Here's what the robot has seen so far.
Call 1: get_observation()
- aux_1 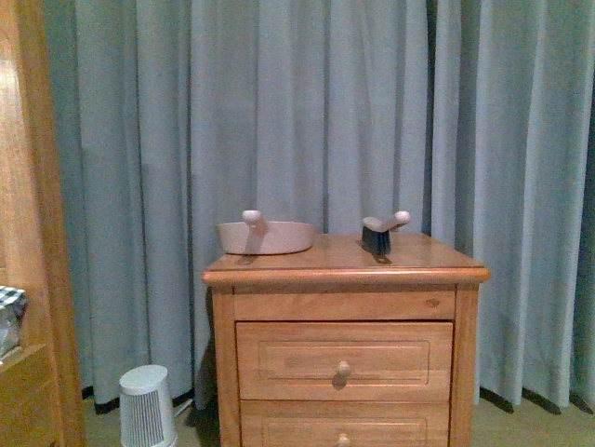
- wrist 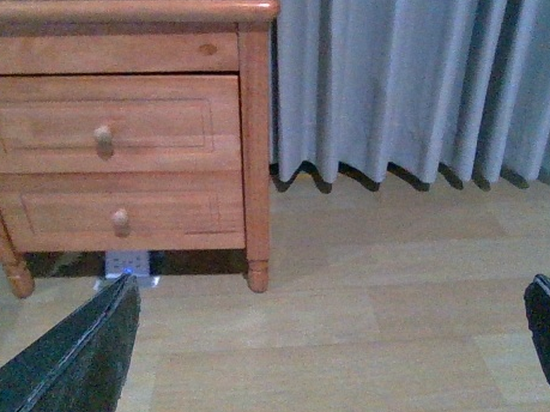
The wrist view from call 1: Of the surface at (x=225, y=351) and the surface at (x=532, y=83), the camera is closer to the surface at (x=225, y=351).
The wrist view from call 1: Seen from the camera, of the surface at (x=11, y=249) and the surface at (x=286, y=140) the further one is the surface at (x=286, y=140).
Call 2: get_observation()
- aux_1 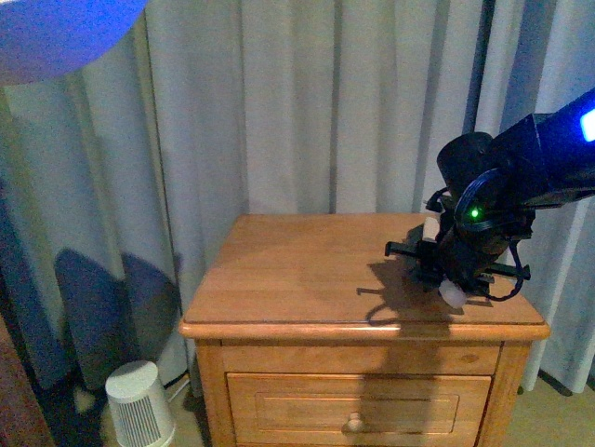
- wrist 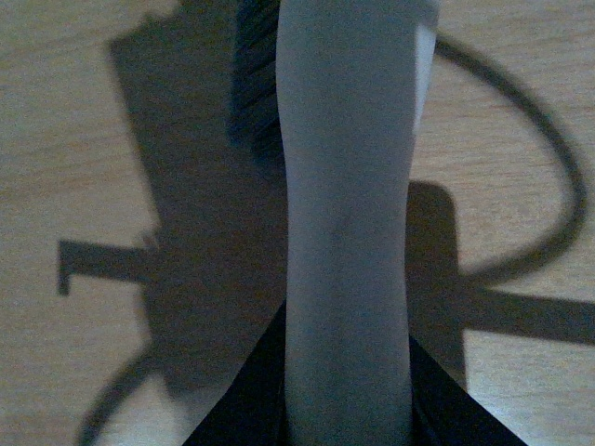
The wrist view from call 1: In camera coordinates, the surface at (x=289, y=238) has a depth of 1049 mm.
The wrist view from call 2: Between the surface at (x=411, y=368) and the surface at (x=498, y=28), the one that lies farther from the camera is the surface at (x=498, y=28).
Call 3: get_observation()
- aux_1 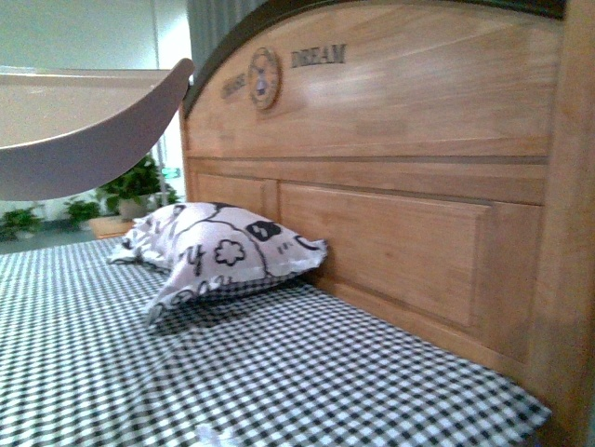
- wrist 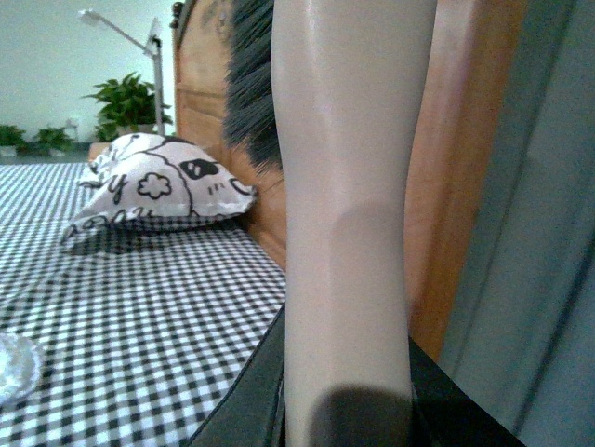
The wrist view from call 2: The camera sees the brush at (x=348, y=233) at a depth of 67 mm.
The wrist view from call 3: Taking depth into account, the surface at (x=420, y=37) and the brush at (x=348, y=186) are 37 mm apart.
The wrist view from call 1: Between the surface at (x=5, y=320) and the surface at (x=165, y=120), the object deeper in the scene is the surface at (x=5, y=320).
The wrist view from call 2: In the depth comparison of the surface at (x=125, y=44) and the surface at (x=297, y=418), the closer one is the surface at (x=297, y=418).
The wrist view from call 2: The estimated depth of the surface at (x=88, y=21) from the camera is 133 mm.
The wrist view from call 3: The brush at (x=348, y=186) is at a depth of 70 mm.
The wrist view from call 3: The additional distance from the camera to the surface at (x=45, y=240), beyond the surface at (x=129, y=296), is 180 mm.
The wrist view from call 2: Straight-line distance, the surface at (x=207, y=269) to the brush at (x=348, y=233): 66 mm.
